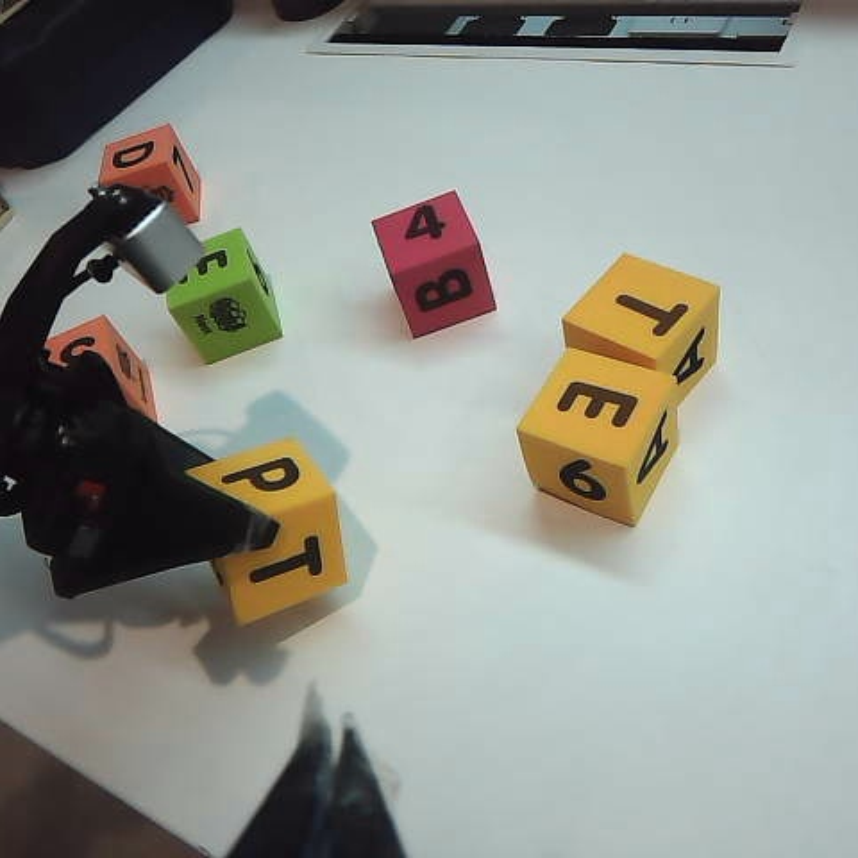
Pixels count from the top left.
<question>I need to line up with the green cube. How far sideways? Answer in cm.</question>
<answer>10.6 centimeters to the left</answer>
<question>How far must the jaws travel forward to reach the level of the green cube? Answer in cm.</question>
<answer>37.0 centimeters</answer>
